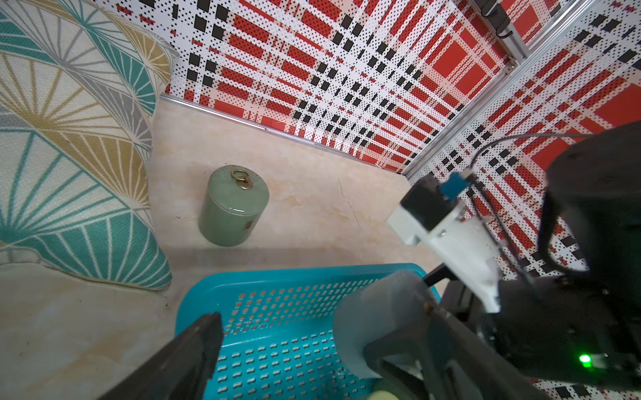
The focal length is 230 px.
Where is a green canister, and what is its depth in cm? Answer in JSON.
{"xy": [235, 208], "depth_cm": 28.6}
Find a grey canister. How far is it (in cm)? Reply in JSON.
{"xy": [375, 322], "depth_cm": 19.8}
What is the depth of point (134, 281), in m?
0.188
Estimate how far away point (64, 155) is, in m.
0.166
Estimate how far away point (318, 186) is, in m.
0.545
